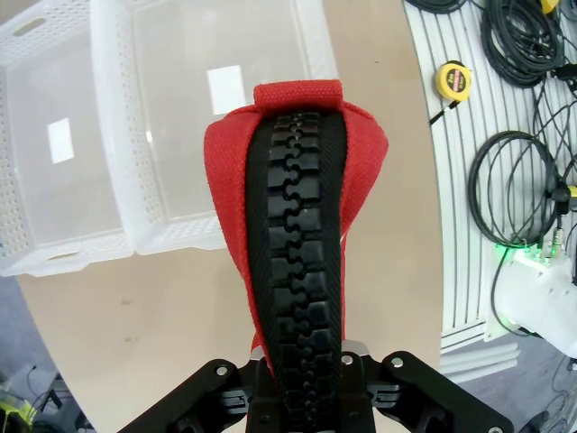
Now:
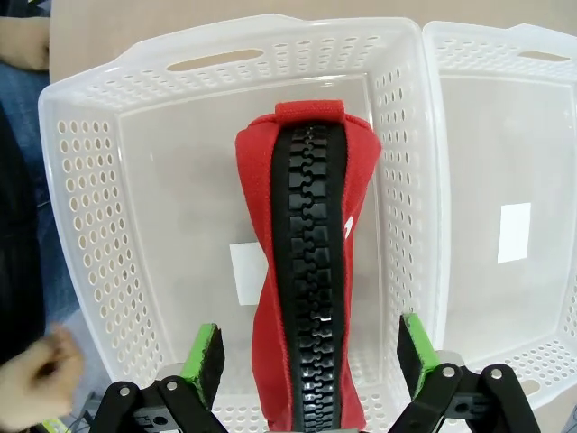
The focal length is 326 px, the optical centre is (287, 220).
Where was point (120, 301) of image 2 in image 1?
out of view
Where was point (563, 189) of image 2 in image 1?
[282, 51]
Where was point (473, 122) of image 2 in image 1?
[179, 22]
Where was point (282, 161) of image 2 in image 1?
moved
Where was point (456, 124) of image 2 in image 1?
[166, 27]
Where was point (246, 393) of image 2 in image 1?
[63, 237]
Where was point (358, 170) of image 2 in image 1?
moved
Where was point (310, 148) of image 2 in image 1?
moved
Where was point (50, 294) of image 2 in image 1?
out of view
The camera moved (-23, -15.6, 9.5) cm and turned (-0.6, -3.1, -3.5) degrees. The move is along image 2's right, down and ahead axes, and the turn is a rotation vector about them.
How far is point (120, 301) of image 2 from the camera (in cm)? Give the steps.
Same point in image 1: out of view, so can't triangulate
Depth by eye ≈ 20.1 cm
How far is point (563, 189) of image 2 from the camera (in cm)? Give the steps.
Same point in image 1: (282, 51)
Lens distortion: too large to triangulate
Depth by eye ≈ 22.0 cm
